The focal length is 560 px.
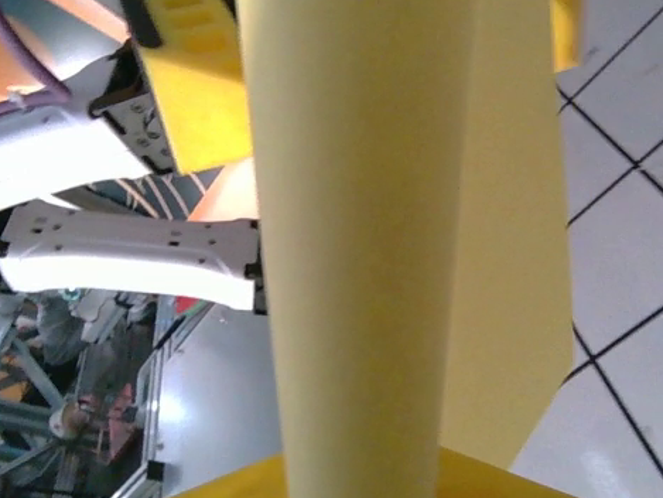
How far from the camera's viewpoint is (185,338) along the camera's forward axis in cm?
95.5

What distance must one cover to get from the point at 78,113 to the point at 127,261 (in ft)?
0.46

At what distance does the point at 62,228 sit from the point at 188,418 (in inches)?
18.90

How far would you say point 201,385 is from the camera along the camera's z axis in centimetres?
83.0

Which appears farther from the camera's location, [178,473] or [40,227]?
[178,473]

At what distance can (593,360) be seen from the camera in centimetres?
35.5

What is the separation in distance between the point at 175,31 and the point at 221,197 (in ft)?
2.13

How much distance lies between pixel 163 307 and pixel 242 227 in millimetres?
701

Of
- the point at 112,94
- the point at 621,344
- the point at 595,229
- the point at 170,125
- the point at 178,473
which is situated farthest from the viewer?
the point at 178,473

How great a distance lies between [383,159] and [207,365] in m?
0.85

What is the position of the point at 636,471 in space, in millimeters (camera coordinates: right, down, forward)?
(173, 126, 308)

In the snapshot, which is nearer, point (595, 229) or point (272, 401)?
point (595, 229)

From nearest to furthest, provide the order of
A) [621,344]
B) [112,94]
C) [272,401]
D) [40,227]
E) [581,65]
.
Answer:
[112,94]
[621,344]
[40,227]
[581,65]
[272,401]

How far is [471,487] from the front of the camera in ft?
0.23

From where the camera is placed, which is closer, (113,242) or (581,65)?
(113,242)

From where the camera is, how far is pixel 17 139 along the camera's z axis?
326 millimetres

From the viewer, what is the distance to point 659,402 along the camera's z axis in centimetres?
31.2

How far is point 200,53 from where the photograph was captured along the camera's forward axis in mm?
142

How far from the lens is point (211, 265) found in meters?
0.44

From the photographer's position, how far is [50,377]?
11.001ft

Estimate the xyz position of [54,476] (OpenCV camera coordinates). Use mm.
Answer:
(-1488, 1220, 3004)

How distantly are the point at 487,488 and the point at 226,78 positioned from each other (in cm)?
10.7

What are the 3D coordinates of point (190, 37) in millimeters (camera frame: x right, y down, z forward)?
(-37, -55, 147)
